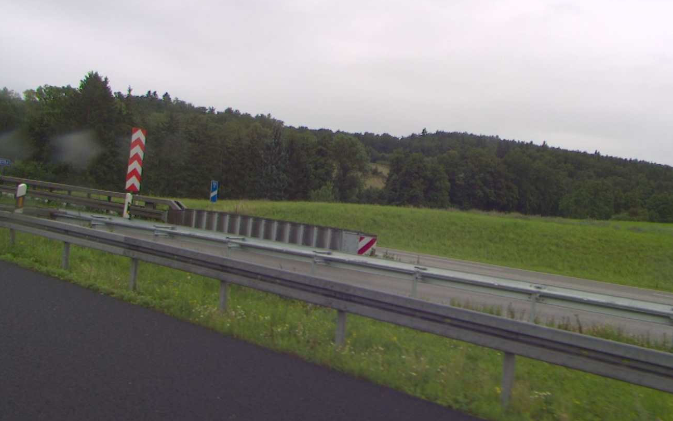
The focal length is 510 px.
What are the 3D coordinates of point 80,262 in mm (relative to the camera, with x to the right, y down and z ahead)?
(-4598, 910, 9720)

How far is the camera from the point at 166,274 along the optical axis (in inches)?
364

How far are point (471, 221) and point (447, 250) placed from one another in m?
5.08

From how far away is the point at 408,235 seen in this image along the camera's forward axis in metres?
33.0

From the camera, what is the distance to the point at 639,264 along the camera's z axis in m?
26.2

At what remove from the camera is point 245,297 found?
29.5 ft

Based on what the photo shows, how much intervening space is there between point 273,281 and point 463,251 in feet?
81.2

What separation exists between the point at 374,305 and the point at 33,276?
577cm

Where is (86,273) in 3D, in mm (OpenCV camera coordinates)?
(-4109, 1010, 8916)

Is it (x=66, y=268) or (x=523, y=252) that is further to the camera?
(x=523, y=252)

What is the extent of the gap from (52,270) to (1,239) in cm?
270

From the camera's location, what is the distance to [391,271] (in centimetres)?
931

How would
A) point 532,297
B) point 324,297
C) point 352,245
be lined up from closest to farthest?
point 324,297 < point 532,297 < point 352,245

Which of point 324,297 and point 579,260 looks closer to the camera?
point 324,297

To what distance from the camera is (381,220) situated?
3560 centimetres

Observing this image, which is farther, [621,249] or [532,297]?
[621,249]

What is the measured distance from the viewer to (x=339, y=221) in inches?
1437

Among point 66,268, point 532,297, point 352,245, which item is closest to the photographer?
point 532,297

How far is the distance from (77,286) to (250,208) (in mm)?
33089

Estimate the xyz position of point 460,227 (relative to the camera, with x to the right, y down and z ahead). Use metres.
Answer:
(8.20, 1.08, 33.04)

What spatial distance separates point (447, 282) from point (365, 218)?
27517 mm

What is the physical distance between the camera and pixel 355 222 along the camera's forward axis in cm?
3593

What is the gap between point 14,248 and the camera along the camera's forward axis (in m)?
10.6
